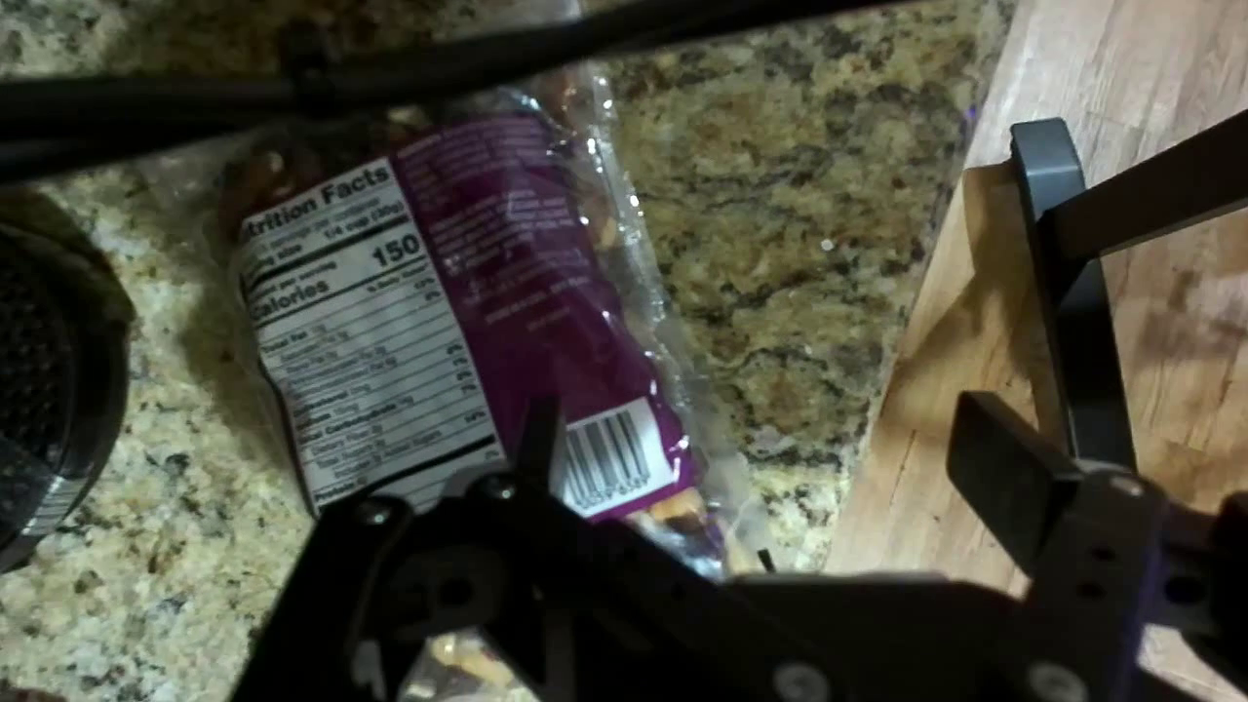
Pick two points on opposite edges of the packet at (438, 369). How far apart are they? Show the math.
True size ≈ 12.2 cm
Endpoints: (276, 429), (661, 287)
Size in pixels = √((661 - 276)² + (429 - 287)²) = 410 px
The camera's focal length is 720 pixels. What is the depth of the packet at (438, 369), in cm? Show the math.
Depth = focal length × true size / size in pixels = 720 × 12.2 / 410 = 21.4 cm
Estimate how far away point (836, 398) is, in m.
0.240
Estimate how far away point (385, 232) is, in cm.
20.8
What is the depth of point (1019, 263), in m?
1.041
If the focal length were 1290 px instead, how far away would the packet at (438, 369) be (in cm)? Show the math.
Depth = focal length × true size / size in pixels = 1290 × 12.2 / 410 = 38.4 cm
